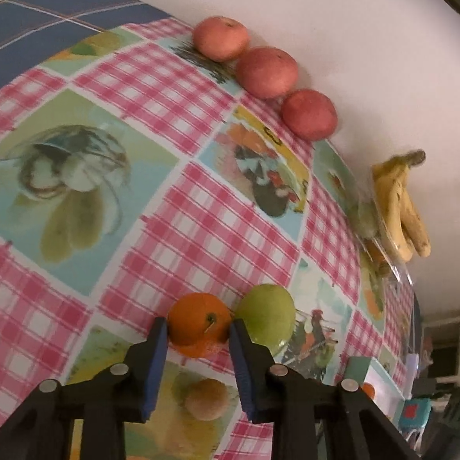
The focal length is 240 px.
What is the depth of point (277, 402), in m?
0.065
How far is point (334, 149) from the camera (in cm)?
32.0
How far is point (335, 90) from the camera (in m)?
0.247
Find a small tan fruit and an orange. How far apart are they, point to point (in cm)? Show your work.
Small tan fruit: pixel (206, 399), depth ≈ 11.8 cm
Orange: pixel (198, 324), depth ≈ 11.7 cm
Gap in the image plane ≈ 4.6 cm
Depth gap = 11.8 - 11.7 = 0.1 cm
Distance = sqrt(gap in the image plane^2 + depth gap^2) = sqrt(4.6^2 + 0.1^2) = 4.6 cm
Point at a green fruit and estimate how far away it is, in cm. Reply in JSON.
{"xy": [267, 316], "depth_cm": 13.4}
